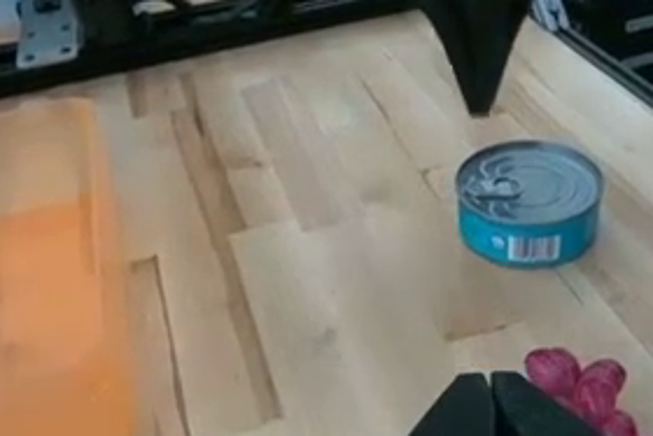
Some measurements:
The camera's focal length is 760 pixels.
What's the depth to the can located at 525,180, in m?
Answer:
It's about 0.441 meters away.
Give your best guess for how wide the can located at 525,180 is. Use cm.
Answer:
Close to 7.6 centimeters.
